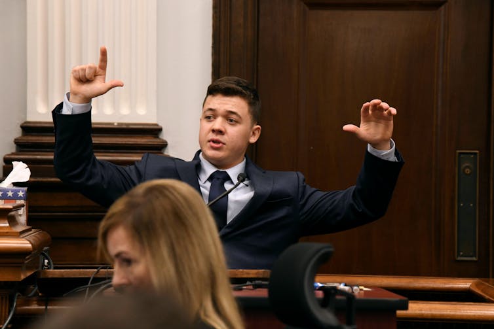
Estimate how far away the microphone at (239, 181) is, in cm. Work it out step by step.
Opposite edges: (209, 207), (245, 173)
True size across the line of sight ≈ 16.0 cm
Size in pixels = √((245 - 209)² + (207 - 173)²) = 50 px
Focal length ≈ 1390 px
Distance = focal length · true size / size in pixels = 1390 · 16.0 / 50 = 444.8 cm
